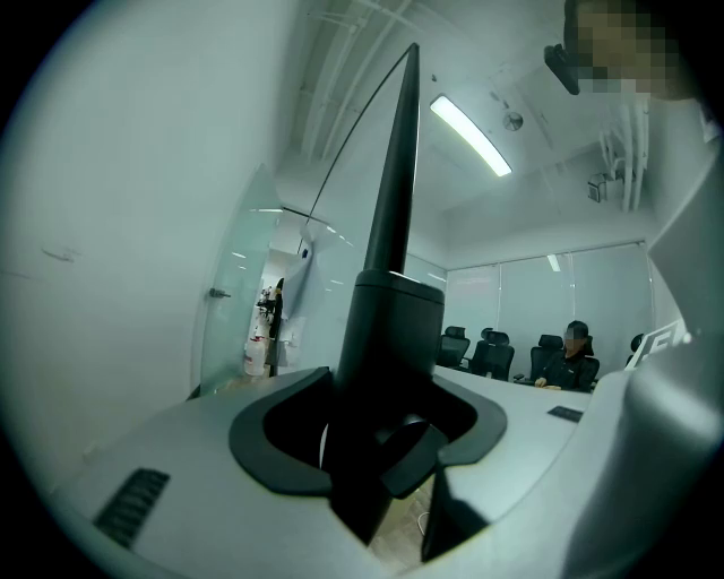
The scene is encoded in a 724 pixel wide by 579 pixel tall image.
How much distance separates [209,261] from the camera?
1082mm

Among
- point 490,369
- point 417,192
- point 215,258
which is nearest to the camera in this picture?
point 215,258

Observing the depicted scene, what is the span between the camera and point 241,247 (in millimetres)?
1503

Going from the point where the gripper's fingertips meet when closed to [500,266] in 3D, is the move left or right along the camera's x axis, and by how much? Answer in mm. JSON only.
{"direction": "right", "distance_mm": 2383}

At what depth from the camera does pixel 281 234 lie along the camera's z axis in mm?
2395

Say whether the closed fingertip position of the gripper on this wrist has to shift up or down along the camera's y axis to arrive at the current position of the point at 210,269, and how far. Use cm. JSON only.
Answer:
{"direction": "up", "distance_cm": 17.9}

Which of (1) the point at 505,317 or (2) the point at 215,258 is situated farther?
(1) the point at 505,317

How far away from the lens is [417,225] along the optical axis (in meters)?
3.309

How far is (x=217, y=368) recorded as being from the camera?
51.73 inches

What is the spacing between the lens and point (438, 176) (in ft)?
8.512

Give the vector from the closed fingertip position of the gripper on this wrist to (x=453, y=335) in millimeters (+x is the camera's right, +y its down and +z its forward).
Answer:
(1360, 717, 2275)

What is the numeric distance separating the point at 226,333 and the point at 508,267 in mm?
4052

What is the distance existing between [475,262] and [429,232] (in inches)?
45.04

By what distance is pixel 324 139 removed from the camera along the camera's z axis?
2089 mm

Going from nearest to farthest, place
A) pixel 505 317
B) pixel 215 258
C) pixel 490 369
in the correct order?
pixel 215 258 → pixel 490 369 → pixel 505 317

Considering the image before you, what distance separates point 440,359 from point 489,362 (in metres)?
0.719

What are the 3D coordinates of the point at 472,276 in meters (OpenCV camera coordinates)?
(2.118, -0.169, 3.002)

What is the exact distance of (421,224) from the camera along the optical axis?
131.77 inches

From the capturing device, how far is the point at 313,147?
2.228 meters

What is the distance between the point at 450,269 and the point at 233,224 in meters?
3.793

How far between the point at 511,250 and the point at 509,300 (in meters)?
0.850

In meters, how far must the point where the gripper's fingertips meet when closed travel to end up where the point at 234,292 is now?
1.961

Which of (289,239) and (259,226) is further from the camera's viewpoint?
(289,239)

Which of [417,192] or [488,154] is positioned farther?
[417,192]

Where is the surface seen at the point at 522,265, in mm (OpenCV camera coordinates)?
(2563, -323, 2169)

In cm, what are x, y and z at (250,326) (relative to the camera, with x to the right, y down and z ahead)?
(-152.3, 55.6, 202.7)

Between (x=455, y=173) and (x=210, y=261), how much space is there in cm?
355.2
